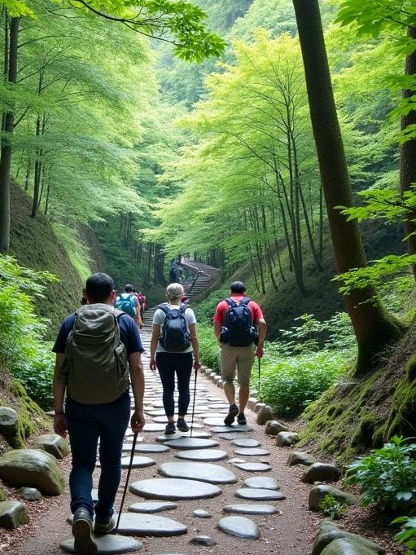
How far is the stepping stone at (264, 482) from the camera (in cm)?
504.3
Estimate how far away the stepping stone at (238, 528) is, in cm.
398.8
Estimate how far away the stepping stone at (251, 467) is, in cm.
556.1
